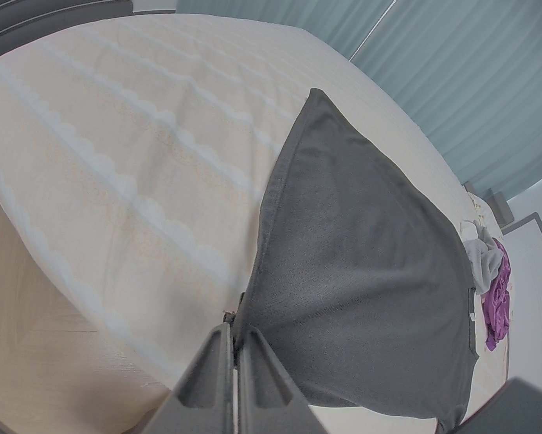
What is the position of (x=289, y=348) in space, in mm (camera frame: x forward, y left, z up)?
(128, -16, -91)

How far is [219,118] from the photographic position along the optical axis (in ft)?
0.674

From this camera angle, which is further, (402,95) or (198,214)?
(402,95)

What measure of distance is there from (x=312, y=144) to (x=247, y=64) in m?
0.209

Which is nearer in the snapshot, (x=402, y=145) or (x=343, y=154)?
(x=343, y=154)

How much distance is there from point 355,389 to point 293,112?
0.340 m

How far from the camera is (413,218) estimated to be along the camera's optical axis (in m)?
0.336

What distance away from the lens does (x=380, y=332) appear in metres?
0.175

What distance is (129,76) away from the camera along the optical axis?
0.174 meters

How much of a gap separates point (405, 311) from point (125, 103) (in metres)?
0.378

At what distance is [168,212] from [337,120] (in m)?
0.316

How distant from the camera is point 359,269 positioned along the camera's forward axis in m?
0.191

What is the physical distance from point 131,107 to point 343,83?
634 millimetres

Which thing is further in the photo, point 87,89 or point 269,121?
point 269,121

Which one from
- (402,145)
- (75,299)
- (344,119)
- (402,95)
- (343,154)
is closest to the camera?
(75,299)

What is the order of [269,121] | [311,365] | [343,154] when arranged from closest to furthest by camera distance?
[311,365], [269,121], [343,154]

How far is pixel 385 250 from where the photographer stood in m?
0.232

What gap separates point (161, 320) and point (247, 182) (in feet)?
0.432

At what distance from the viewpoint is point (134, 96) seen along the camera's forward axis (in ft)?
0.534

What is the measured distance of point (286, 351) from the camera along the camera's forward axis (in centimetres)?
12.6

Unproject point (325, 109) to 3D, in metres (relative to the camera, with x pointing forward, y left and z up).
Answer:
(0.321, -0.096, 0.179)

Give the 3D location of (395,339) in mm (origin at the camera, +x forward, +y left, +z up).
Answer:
(181, -136, -126)

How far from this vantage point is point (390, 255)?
234 millimetres
